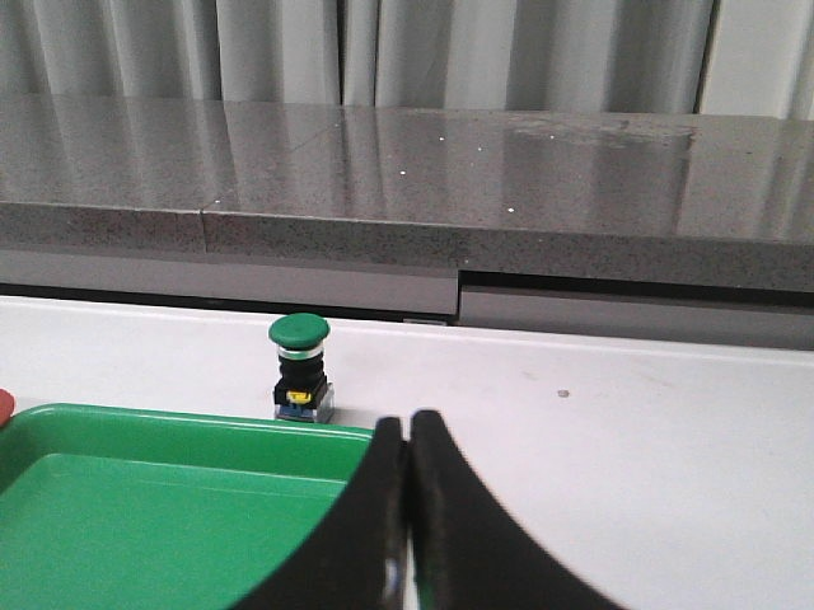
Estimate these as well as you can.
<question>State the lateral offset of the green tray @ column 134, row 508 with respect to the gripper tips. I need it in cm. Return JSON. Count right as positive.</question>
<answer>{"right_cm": -15.6}</answer>
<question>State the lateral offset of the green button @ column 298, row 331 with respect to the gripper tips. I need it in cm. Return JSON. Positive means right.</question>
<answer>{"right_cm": -7.0}</answer>
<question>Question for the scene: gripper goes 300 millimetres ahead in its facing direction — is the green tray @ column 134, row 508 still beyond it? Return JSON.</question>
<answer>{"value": false}</answer>
